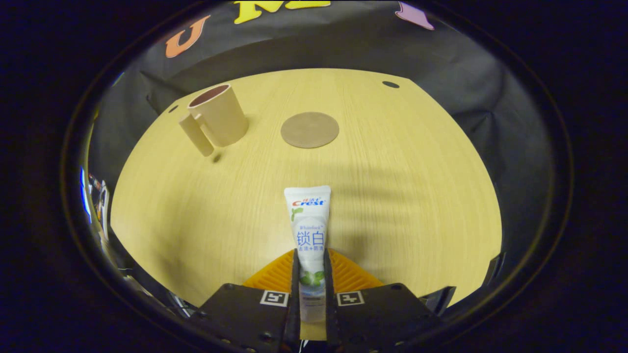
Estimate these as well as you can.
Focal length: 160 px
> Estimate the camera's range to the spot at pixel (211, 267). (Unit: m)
0.125 metres
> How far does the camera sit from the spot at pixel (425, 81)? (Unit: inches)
14.6 inches
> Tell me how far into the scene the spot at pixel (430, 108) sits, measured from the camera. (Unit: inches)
11.1 inches
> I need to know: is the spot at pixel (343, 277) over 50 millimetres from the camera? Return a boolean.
true
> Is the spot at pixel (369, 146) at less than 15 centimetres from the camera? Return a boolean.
false
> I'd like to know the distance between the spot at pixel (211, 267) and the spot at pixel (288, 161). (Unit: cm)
17.8 centimetres
